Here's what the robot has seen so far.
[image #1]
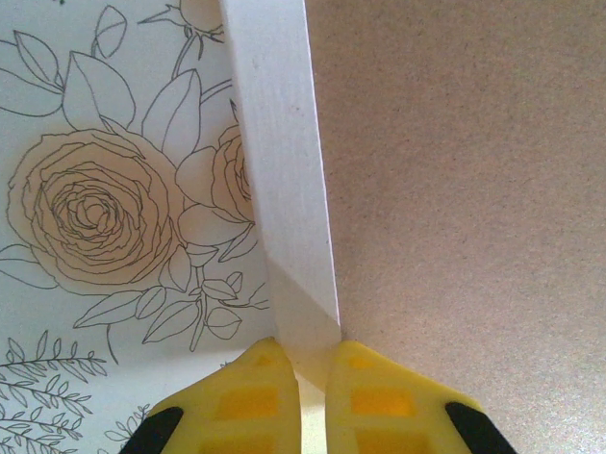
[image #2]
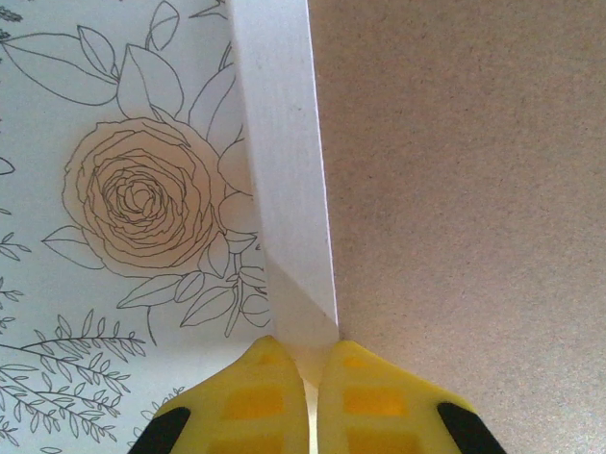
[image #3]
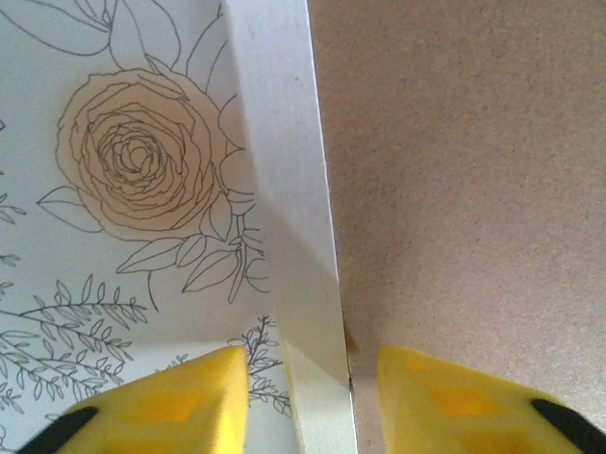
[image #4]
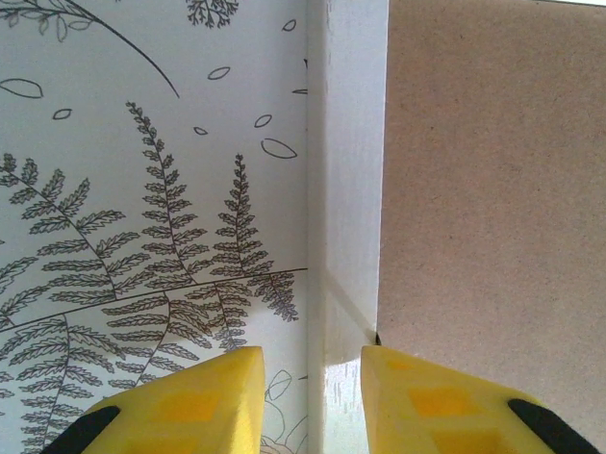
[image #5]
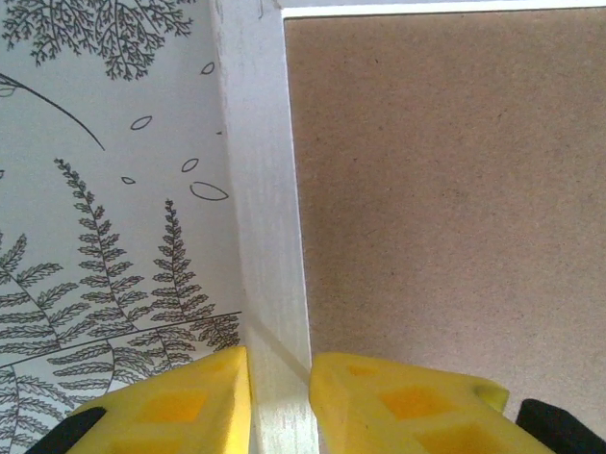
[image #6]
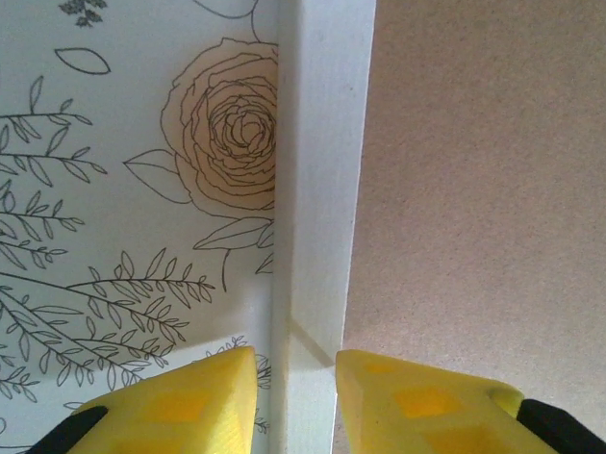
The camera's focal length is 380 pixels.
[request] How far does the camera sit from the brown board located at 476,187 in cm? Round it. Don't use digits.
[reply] Ten centimetres.
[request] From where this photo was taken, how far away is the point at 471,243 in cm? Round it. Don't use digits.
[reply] Ten centimetres.
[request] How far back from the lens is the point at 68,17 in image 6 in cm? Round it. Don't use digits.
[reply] Seven centimetres.
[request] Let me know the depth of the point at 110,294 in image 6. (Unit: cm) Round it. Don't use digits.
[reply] Nine centimetres.
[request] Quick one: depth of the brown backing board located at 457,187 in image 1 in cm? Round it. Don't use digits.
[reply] Nine centimetres.
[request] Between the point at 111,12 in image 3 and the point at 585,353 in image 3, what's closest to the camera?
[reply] The point at 111,12 in image 3.
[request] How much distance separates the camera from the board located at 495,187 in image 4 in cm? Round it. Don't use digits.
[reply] Eleven centimetres.
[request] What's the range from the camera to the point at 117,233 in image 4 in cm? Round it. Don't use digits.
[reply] Nine centimetres.
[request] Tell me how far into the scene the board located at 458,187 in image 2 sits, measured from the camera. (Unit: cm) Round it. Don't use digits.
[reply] Ten centimetres.
